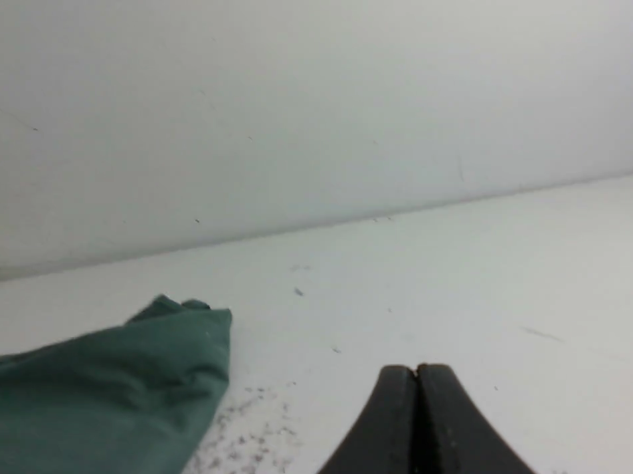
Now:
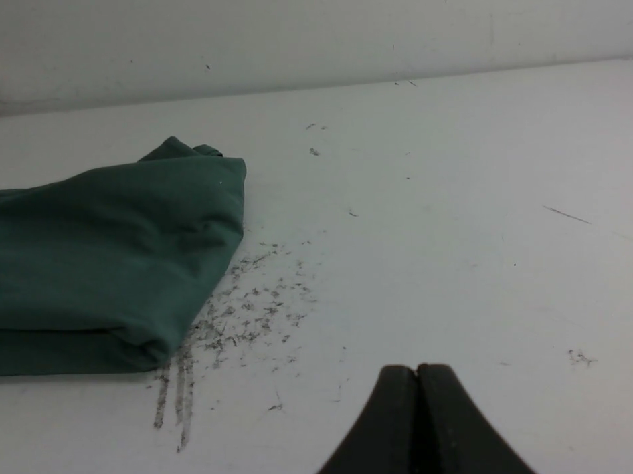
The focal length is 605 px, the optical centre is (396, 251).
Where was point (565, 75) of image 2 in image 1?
[529, 199]
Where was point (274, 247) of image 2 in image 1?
[260, 392]
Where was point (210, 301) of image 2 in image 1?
[196, 454]
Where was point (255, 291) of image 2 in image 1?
[242, 439]
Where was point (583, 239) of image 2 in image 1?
[558, 357]
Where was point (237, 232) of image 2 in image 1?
[223, 381]
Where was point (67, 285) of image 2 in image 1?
[55, 451]
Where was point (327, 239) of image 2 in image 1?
[312, 378]
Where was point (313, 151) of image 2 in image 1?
[296, 292]
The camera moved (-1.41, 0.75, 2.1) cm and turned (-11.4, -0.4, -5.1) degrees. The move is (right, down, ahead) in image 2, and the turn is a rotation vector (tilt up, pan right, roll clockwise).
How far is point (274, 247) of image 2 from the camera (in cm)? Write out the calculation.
Match in image 1: (260, 392)
Lens distortion: small
With the camera's turn undone = (260, 392) rotated by (11.4, 0.4, 5.1) degrees = (261, 257)
Shift in x = 261 - 274 = -13 px
Pixels from centre = 261 - 396 = -135 px
Depth = (focal length * move right - pixels from centre * move ahead) / shift = (605 * (-1.41) - (-135) * 2.1) / (-13) = (-853.05 - (-283.5)) / (-13) = -569.55 / (-13) = 43.8 cm
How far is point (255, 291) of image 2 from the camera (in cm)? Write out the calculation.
Match in image 1: (242, 439)
Lens distortion: small
With the camera's turn undone = (242, 439) rotated by (11.4, 0.4, 5.1) degrees = (242, 300)
Shift in x = 242 - 255 = -13 px
Pixels from centre = 242 - 396 = -154 px
Depth = (focal length * move right - pixels from centre * move ahead) / shift = (605 * (-1.41) - (-154) * 2.1) / (-13) = (-853.05 - (-323.4)) / (-13) = -529.65 / (-13) = 40.7 cm
